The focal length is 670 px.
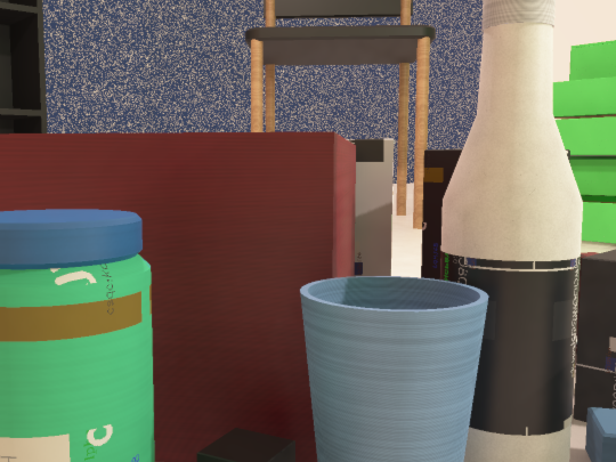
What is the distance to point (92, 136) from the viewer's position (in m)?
0.332

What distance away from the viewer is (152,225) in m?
0.334

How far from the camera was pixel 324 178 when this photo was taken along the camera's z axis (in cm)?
32.3

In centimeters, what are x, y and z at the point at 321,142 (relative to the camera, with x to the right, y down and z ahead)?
(0.6, -4.2, 32.1)

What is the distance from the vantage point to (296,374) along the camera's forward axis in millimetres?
334

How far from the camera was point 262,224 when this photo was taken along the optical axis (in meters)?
0.328

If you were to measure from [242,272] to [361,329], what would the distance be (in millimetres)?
106

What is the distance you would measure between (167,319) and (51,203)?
84 millimetres

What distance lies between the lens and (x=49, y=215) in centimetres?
24.3

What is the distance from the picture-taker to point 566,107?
4.727 ft

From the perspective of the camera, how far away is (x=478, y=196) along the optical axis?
11.42 inches

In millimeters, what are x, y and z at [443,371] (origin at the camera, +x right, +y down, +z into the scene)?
(48, 50, 244)

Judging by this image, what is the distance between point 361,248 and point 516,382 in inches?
13.77

